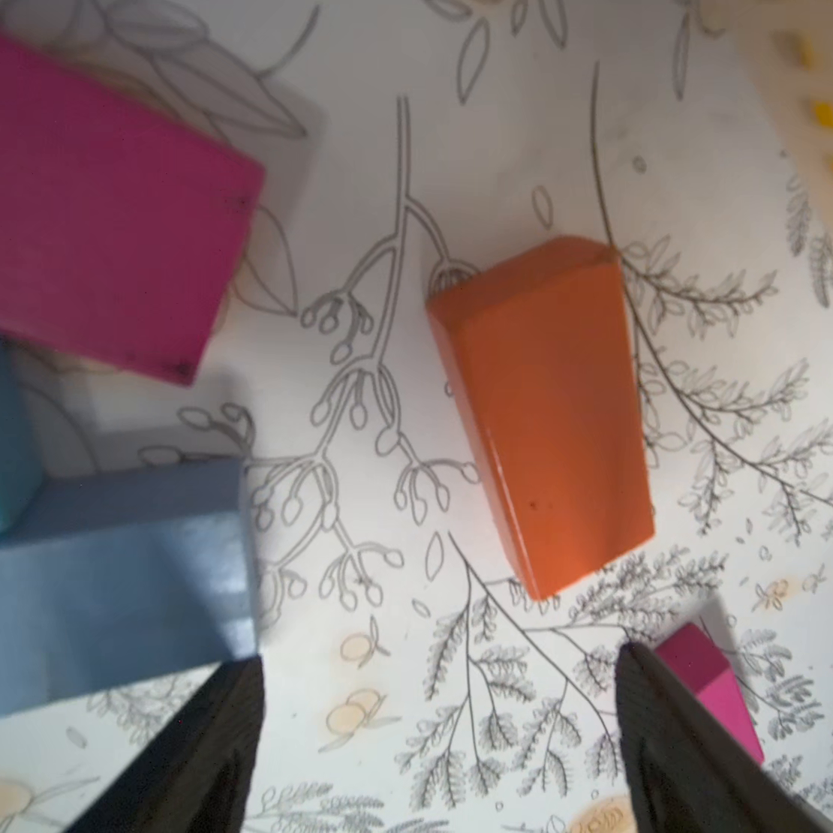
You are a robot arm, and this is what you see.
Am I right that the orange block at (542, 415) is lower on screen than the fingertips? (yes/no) no
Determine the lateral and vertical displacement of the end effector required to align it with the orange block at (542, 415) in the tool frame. right: 0.7 in, then up: 1.7 in
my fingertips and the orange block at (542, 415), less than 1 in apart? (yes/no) no
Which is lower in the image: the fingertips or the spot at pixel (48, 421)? the fingertips
